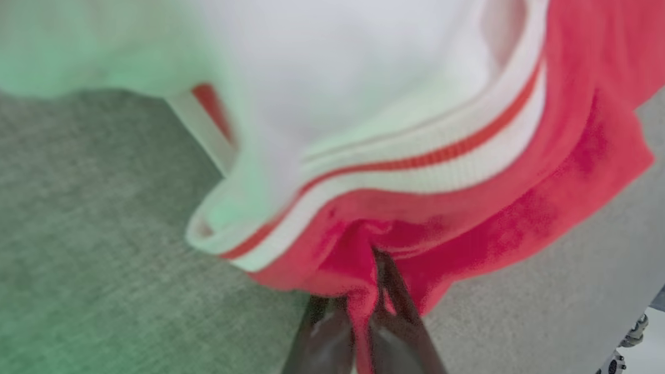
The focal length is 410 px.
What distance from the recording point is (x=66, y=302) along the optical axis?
0.279 feet

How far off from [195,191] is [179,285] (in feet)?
0.069

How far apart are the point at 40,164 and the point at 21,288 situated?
0.024 meters

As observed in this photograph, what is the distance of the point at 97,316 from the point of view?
0.286ft

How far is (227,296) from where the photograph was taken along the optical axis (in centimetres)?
9.7

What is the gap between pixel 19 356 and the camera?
83mm

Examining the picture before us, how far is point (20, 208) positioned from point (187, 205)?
30 millimetres

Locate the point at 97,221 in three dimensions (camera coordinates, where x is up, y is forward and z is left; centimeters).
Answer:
(-0.7, 8.6, 4.7)

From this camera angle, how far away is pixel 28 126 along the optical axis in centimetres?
8.1

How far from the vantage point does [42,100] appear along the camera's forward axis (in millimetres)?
81

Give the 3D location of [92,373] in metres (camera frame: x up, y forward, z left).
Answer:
(-0.039, 0.088, 0.050)

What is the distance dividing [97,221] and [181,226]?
16mm

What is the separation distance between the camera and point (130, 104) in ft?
0.285

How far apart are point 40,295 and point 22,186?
0.022 metres

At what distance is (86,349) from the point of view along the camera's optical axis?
0.087 m

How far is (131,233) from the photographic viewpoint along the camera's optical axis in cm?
8.8

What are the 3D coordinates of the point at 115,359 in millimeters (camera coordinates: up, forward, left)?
(-37, 89, 46)
